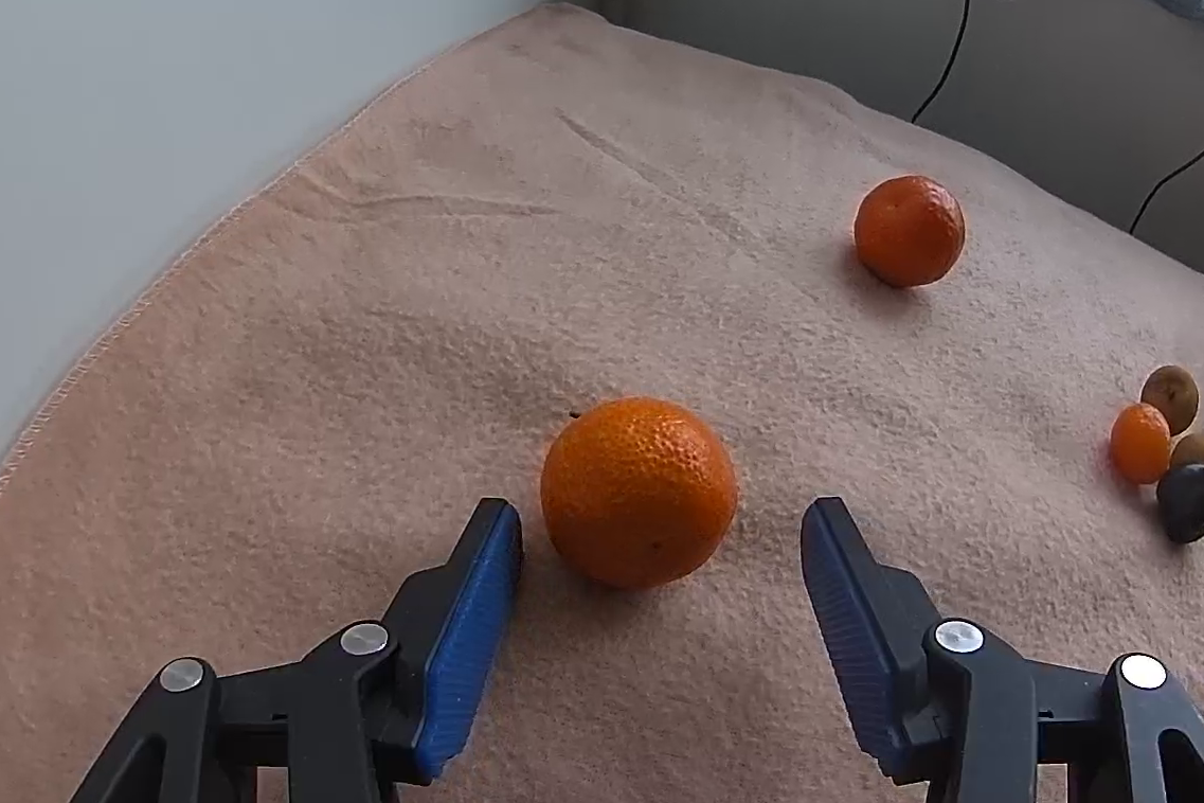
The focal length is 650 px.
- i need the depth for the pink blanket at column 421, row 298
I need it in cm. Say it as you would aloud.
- sixteen centimetres
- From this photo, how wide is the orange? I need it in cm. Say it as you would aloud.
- four centimetres
